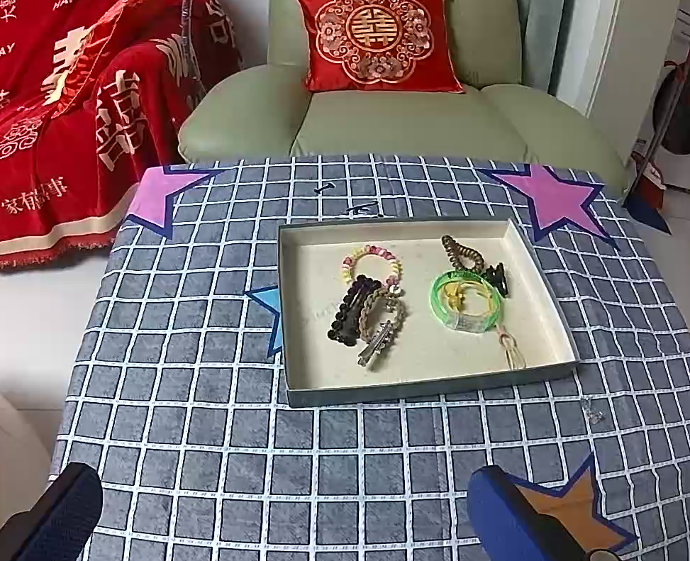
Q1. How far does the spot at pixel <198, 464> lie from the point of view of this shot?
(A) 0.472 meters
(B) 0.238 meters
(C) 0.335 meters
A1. (C) 0.335 meters

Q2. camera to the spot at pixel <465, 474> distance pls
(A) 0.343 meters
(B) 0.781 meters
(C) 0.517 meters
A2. (A) 0.343 meters

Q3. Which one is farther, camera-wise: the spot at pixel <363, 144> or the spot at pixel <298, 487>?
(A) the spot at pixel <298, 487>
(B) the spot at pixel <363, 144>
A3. (B) the spot at pixel <363, 144>

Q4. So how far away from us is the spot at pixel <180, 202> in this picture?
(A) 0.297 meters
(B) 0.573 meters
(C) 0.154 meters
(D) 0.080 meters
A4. (B) 0.573 meters

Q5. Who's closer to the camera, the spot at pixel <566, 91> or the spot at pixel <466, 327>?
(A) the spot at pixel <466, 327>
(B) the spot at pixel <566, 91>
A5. (A) the spot at pixel <466, 327>

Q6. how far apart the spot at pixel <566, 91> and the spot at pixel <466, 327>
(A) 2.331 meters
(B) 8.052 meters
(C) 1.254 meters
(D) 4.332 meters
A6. (C) 1.254 meters

